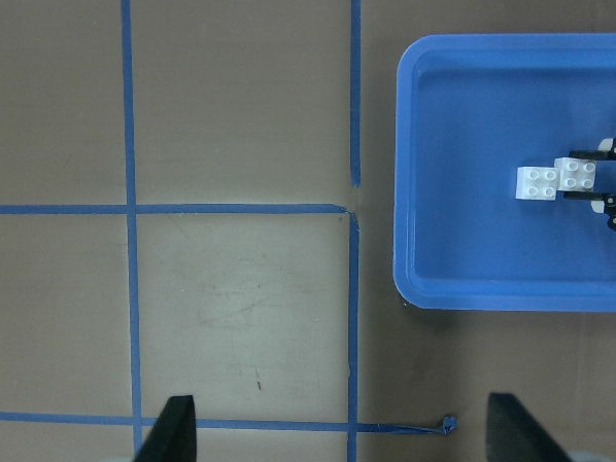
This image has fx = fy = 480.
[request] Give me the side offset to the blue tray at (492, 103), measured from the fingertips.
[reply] Right: 17.5 cm
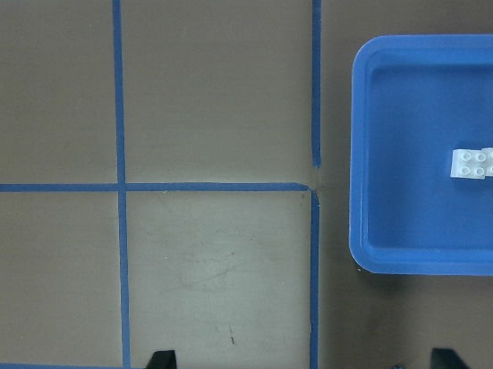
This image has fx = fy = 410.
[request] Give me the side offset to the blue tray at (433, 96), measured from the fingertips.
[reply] Right: 17.3 cm
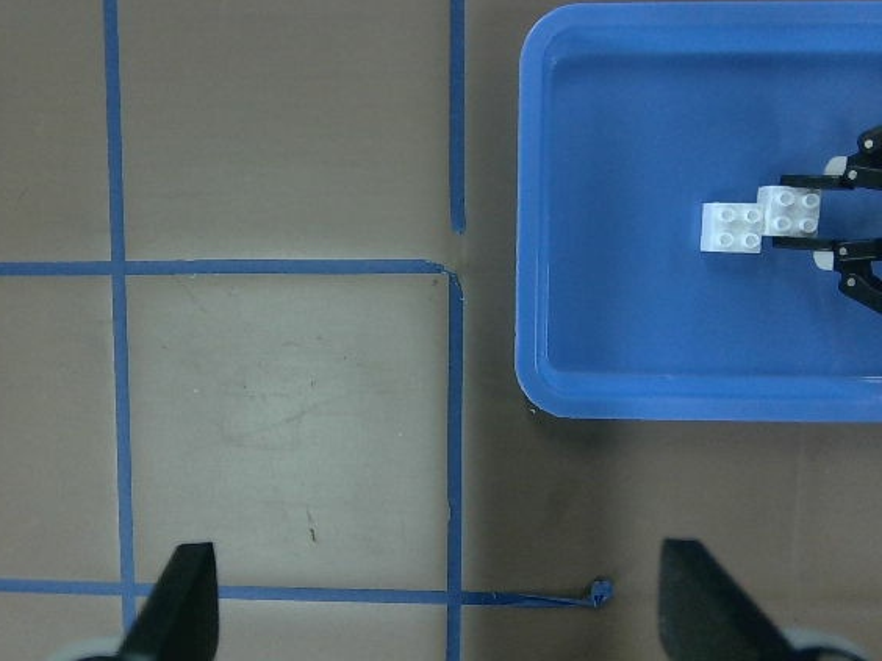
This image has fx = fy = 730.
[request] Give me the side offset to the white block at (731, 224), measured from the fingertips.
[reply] Right: 21.0 cm
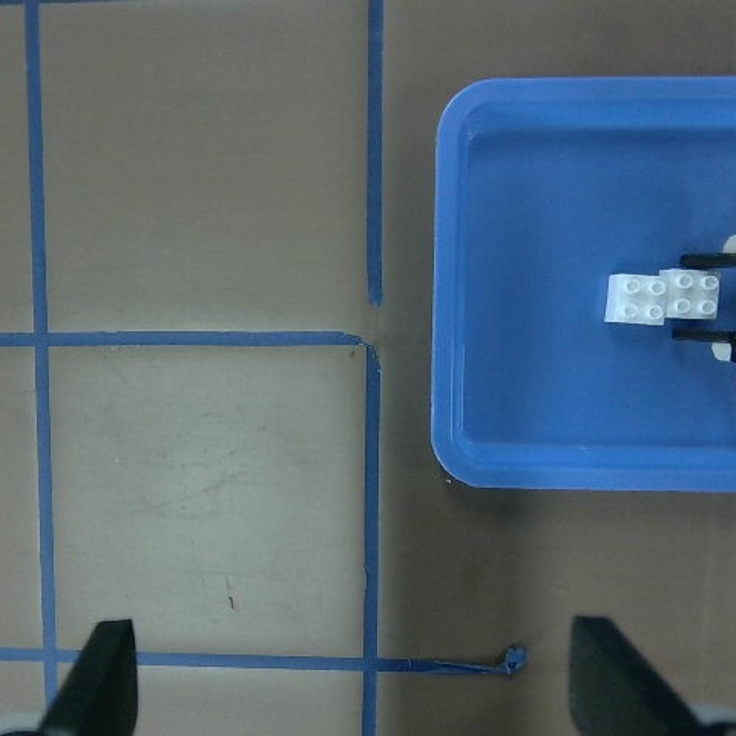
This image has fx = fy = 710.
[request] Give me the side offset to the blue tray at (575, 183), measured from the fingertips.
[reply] Right: 17.3 cm
